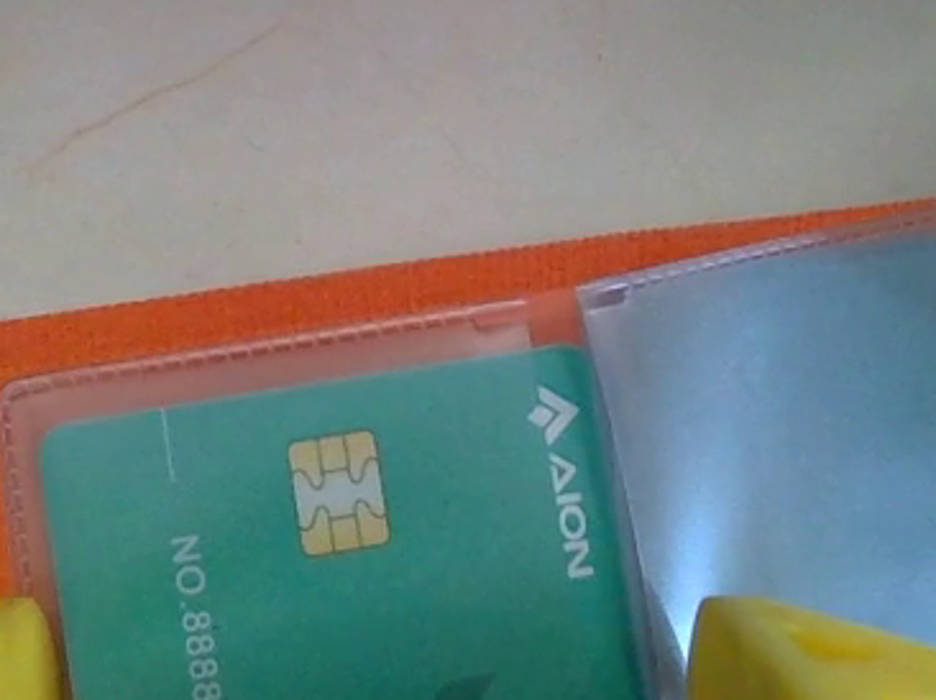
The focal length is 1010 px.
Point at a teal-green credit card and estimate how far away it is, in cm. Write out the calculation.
Location: (351, 637)
Endpoints: (68, 680), (625, 587)
Size in pixels = √((625 − 68)² + (680 − 587)²) = 565 px
Real size ≈ 5.4 cm
Distance from the camera = focal length × real size ÷ size in pixels = 1010 × 5.4 ÷ 565 = 9.7 cm
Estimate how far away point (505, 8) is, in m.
0.109
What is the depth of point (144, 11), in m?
0.101
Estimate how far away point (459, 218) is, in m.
0.108
